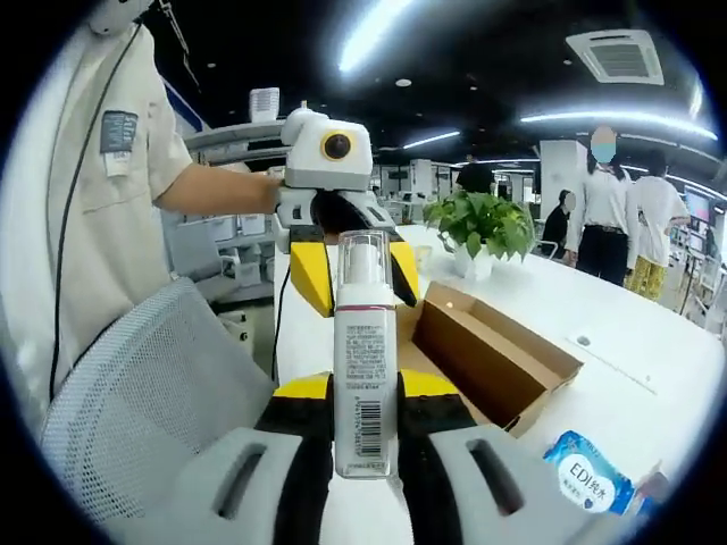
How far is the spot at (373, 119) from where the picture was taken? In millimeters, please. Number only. 3752
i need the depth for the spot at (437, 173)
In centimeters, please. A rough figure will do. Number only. 554
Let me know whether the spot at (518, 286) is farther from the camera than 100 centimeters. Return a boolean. false
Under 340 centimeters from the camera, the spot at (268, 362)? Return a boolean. true
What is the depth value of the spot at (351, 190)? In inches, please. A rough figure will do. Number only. 8
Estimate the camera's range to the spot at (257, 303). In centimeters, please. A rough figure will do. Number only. 237
